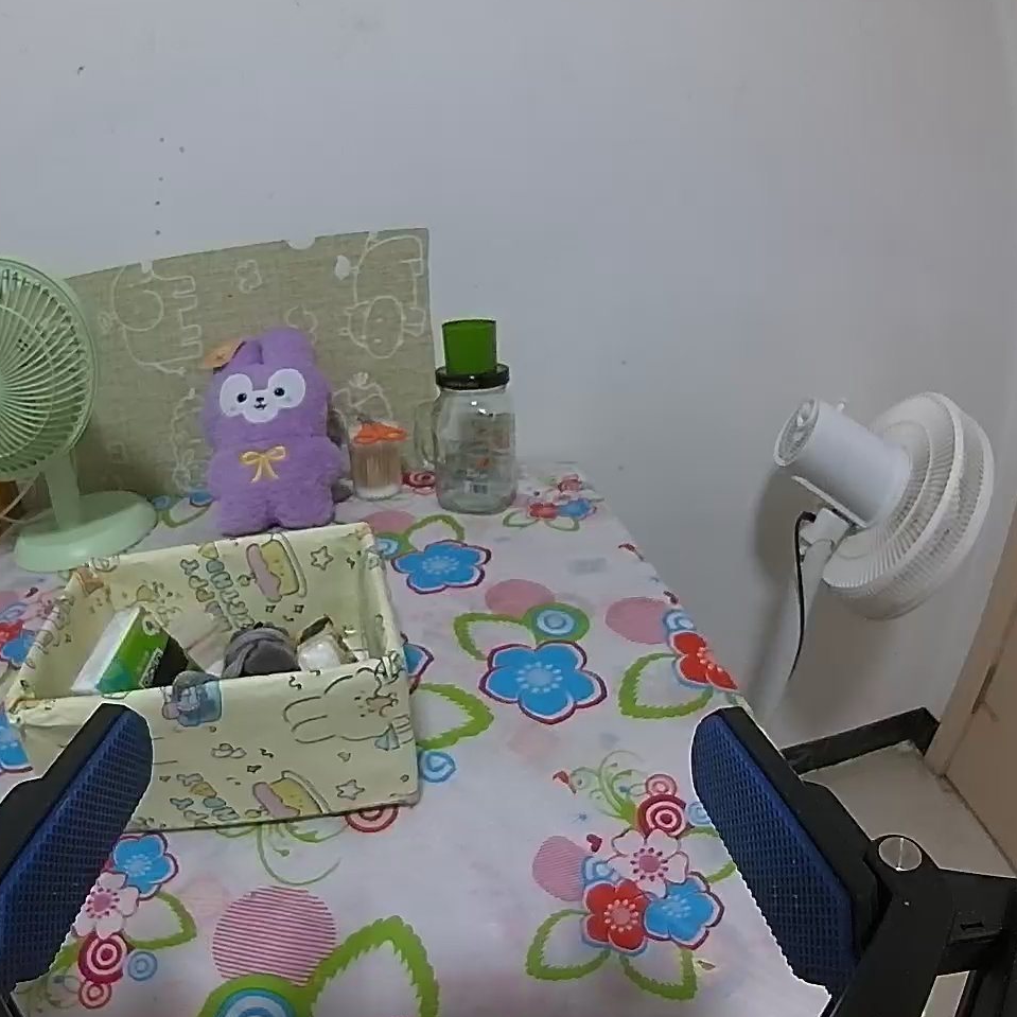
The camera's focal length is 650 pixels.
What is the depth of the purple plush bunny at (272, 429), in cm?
68.2
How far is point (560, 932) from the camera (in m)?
0.246
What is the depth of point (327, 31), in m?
0.566
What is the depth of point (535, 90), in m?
0.609
